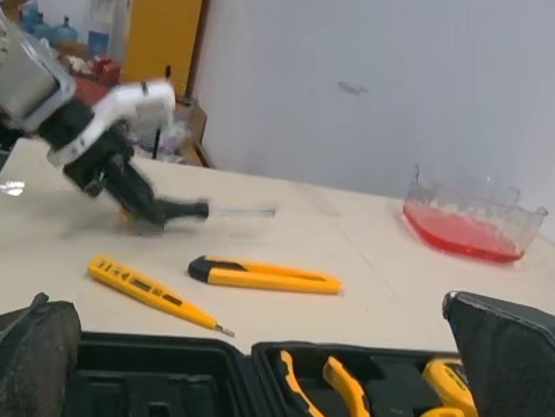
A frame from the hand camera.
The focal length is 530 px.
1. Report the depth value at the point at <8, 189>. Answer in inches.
20.7 inches
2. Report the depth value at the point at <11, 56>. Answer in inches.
15.6 inches
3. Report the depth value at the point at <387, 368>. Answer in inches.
14.5 inches
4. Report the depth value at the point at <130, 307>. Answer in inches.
15.7 inches
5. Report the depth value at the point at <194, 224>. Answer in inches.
22.6 inches
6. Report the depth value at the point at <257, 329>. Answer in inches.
16.6 inches
